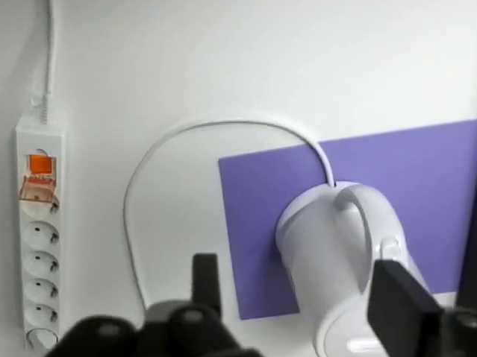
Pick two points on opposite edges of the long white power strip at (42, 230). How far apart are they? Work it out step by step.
True span ≈ 4.9 cm
Opposite edges: (19, 230), (63, 230)
Span in the image = 63 - 19 = 44 px
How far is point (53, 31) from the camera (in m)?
0.507
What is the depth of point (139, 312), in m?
0.732
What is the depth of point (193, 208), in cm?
63.7
